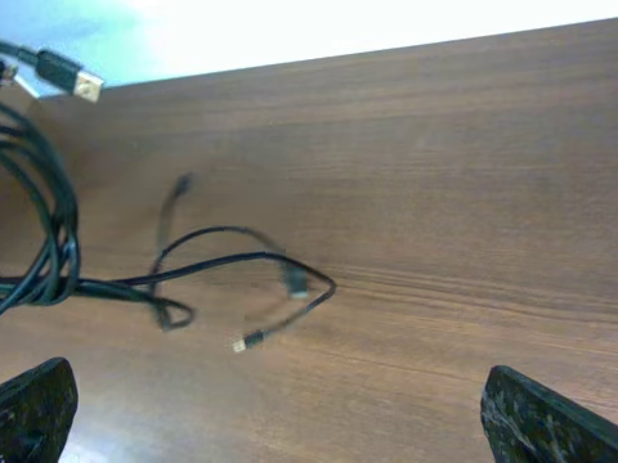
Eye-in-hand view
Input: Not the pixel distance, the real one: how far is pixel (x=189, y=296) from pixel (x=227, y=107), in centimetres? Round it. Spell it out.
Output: Thirty-five centimetres.
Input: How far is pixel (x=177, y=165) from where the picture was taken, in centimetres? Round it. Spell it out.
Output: Sixty-nine centimetres.
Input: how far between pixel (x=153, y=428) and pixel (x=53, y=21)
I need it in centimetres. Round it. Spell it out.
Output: Seventy-six centimetres.
